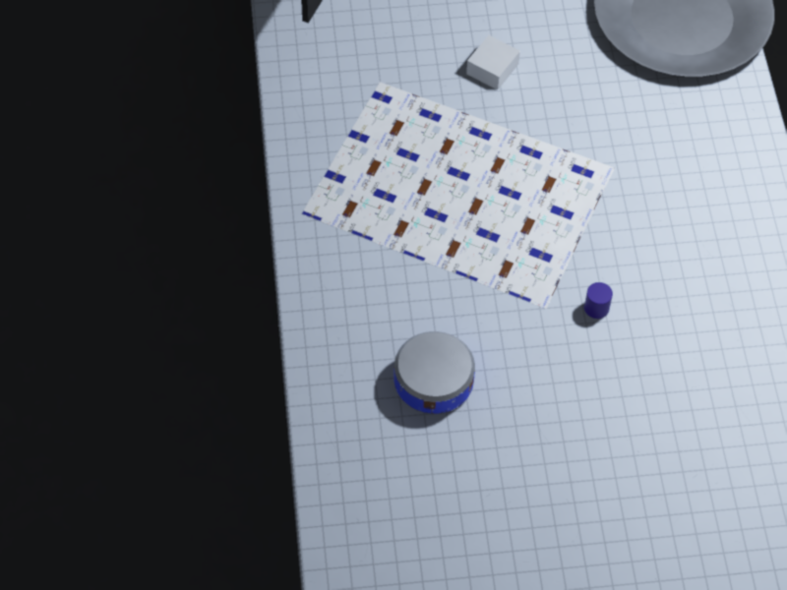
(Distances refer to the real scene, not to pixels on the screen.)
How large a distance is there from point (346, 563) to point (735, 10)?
86.2 cm

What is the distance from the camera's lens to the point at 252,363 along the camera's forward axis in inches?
113.74

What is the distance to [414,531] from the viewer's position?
1818mm

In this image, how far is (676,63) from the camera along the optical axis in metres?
2.133

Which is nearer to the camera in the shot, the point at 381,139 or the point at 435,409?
the point at 435,409

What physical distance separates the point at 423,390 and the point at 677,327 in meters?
0.297

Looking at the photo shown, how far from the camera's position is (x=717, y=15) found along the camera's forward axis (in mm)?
2184

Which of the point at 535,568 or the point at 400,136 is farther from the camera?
the point at 400,136

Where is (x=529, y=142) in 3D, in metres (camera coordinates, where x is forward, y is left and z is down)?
(2.083, -0.158, -0.177)

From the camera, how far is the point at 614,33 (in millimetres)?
2149

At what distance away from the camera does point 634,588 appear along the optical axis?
1.787 m

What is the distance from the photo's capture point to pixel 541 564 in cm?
180.0

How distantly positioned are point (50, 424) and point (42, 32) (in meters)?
0.806

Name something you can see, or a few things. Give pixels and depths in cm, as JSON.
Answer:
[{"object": "block", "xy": [493, 62], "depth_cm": 211.4}, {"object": "can", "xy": [434, 372], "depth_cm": 187.7}]

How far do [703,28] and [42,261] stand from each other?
128.6 centimetres

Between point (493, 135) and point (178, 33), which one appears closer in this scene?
point (493, 135)

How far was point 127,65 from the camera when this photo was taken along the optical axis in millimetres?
3215

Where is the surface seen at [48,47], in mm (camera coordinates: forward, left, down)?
(3234, 620, -445)
